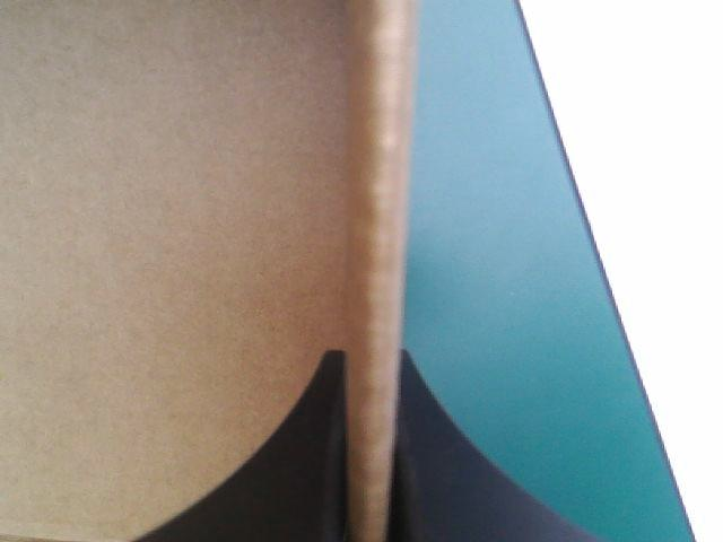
Depth estimate for the spot at pixel (465, 364), please.
[A] 0.207 m
[B] 0.437 m
A

does the camera sit more than 0.3 m from the spot at pixel (531, 386)
[A] No
[B] Yes
A

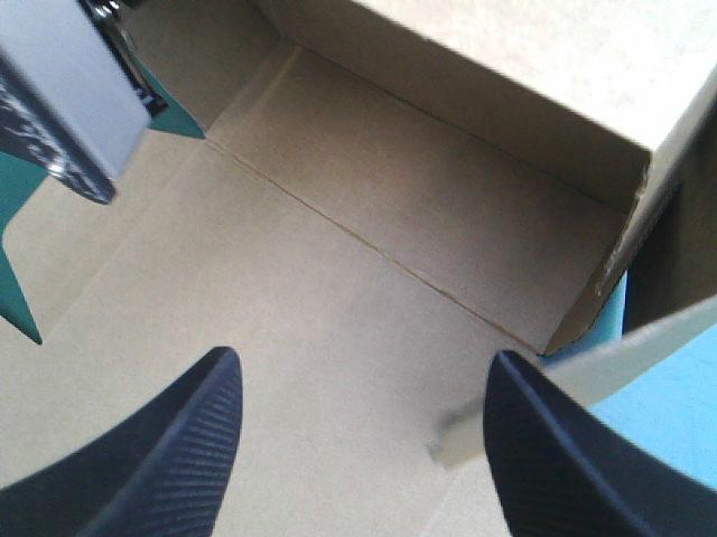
Depth estimate for the spot at pixel (26, 282), please.
[A] 0.400 m
[B] 0.211 m
[C] 0.058 m
[D] 0.111 m
A

does the camera sit more than 0.6 m from the spot at pixel (534, 342)
[A] No
[B] Yes
A

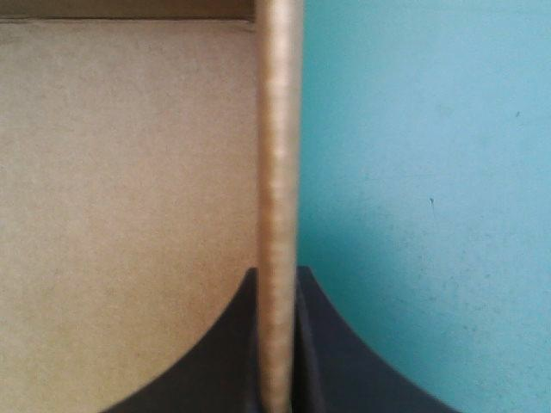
Depth estimate for the spot at pixel (425, 263), please.
[A] 0.178 m
[B] 0.305 m
B

does the camera sit more than 0.81 m from the spot at pixel (303, 155)
[A] No
[B] Yes
A

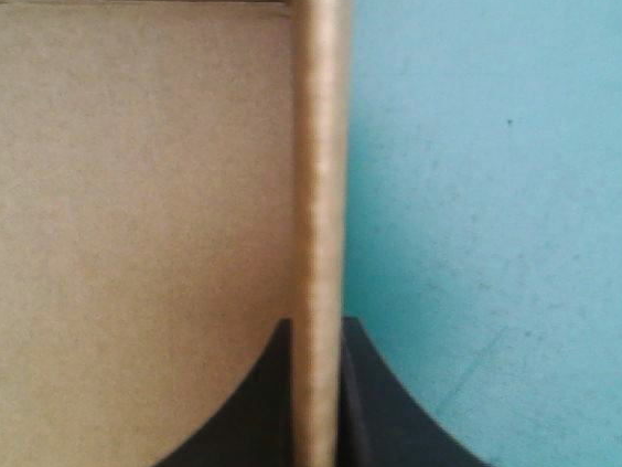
Depth estimate for the spot at pixel (539, 319), please.
[A] 0.657 m
[B] 0.230 m
[C] 0.136 m
[D] 0.389 m
B

does the camera sit more than 0.6 m from the spot at pixel (535, 275)
[A] No
[B] Yes
A

